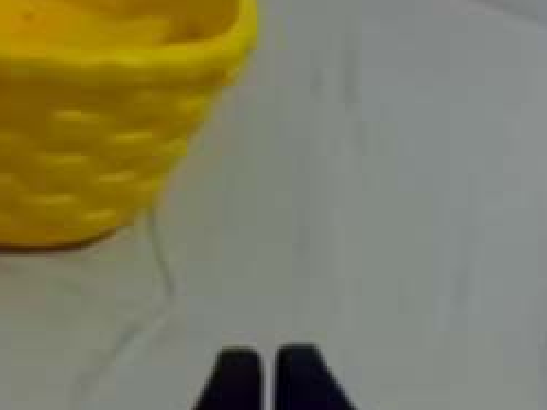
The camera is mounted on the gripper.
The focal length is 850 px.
which one closer to camera, the smooth yellow banana located at (29, 20) or the basket located at (27, 145)? Answer in a sentence. Depth-wise, of the smooth yellow banana located at (29, 20) and the basket located at (27, 145), the nearer is the basket.
How much is the distance from pixel (126, 240) to the smooth yellow banana located at (29, 20) in centimeters? No need to be exact. Answer in a sentence. A string stretched from pixel (126, 240) to the smooth yellow banana located at (29, 20) would measure 17 cm.
From this vantage point, how far off is pixel (91, 101) in centimeters? No need to be exact. Answer in a sentence. From the lens, pixel (91, 101) is about 30 cm away.
I want to know how far pixel (455, 246) is from the camera. (Unit: centimeters) No need to be exact. Answer in a sentence. Pixel (455, 246) appears at a camera distance of 46 cm.
